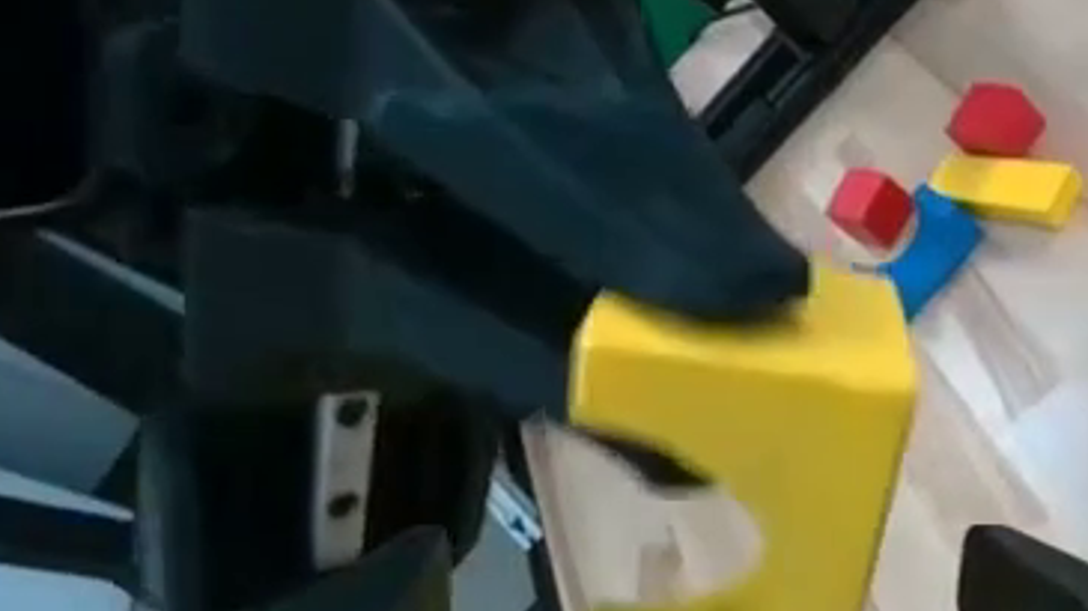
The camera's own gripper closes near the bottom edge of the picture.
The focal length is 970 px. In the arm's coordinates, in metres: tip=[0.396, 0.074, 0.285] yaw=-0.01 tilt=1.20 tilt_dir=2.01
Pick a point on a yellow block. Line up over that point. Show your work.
Yellow block: at (1020, 192)
Where the gripper would land: (739, 581)
Gap right in the picture ~ -0.037 m (measured parallel to the ground, though from here the point appears right of the landing spot)
Gap up in the picture ~ 0.305 m
Picture right, in the arm's axes = (cos(yaw), sin(yaw)) = (cos(-0.01), sin(-0.01)) = (1.000, -0.010)
Picture up, in the arm's axes = (-sin(yaw), cos(yaw)) = (0.010, 1.000)
Move = gap right * picture right + gap up * picture up = -0.037 * (1.000, -0.010) + 0.305 * (0.010, 1.000) = (-0.034, 0.305) m
Goal = tip + move = (0.396, 0.074) + (-0.034, 0.305) = (0.362, 0.379) m
Length of the move = sqrt((-0.034)**2 + 0.305**2) = 0.307 m
Lined up to begin with (within 0.02 m)? 0.307 >= 0.02, so no
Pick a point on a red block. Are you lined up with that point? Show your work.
Red block: at (994, 129)
Where the gripper would land: (739, 581)
Gap right in the picture ~ -0.035 m (measured parallel to the ground, though from here the point appears right of the landing spot)
Gap up in the picture ~ 0.342 m
Picture right, in the arm's axes = (cos(yaw), sin(yaw)) = (cos(-0.01), sin(-0.01)) = (1.000, -0.010)
Picture up, in the arm's axes = (-sin(yaw), cos(yaw)) = (0.010, 1.000)
Move = gap right * picture right + gap up * picture up = -0.035 * (1.000, -0.010) + 0.342 * (0.010, 1.000) = (-0.032, 0.342) m
Goal = tip + move = (0.396, 0.074) + (-0.032, 0.342) = (0.364, 0.416) m
Length of the move = sqrt((-0.032)**2 + 0.342**2) = 0.343 m
Lined up (within 0.02 m)? 0.343 >= 0.02, so no
